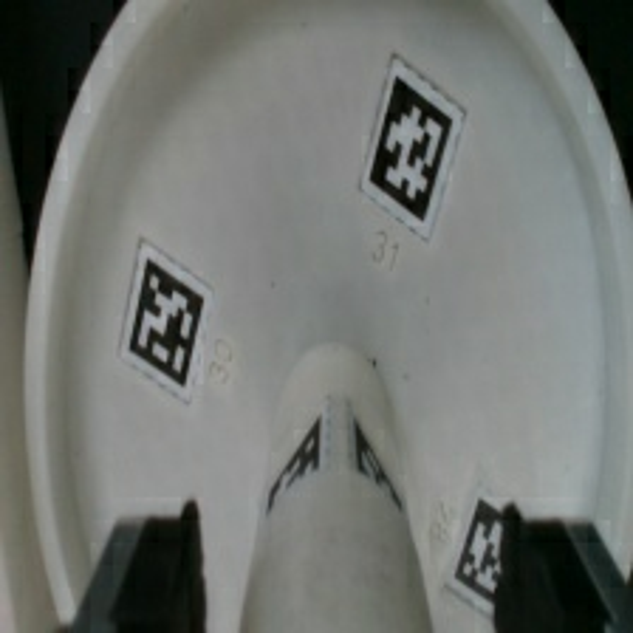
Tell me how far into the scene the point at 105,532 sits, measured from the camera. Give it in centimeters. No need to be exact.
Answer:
It's about 16 cm away.
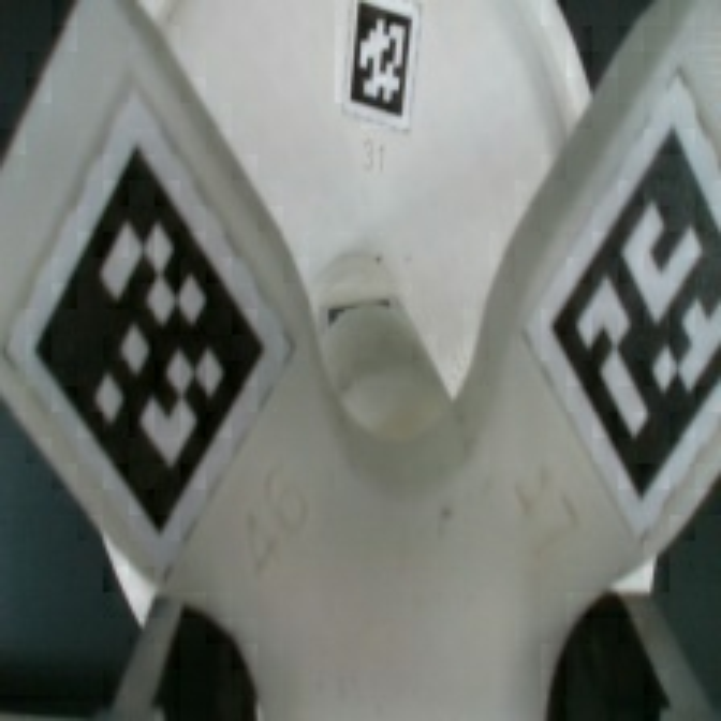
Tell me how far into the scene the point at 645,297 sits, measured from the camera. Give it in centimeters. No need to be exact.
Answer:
It's about 6 cm away.
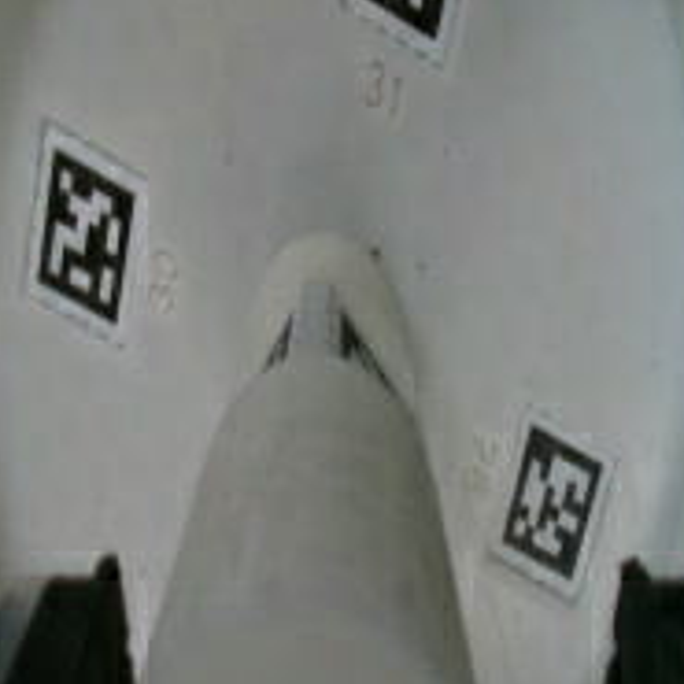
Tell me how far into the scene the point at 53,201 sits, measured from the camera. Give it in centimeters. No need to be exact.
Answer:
It's about 14 cm away.
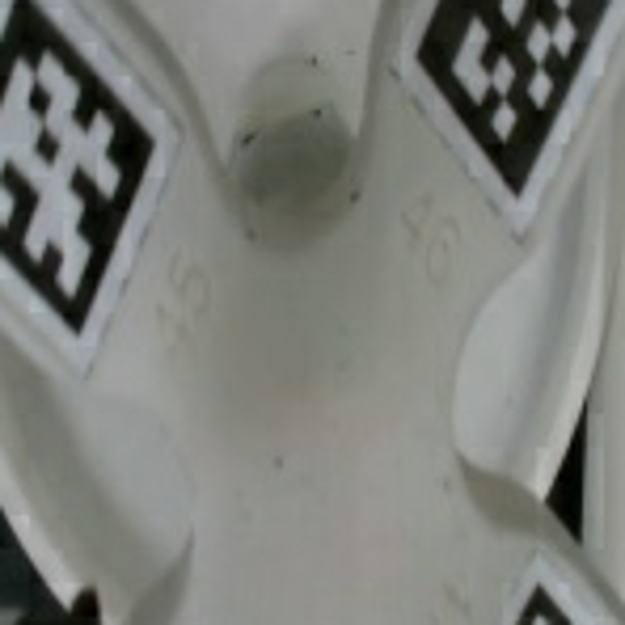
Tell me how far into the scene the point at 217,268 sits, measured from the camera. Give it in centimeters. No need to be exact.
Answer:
It's about 9 cm away.
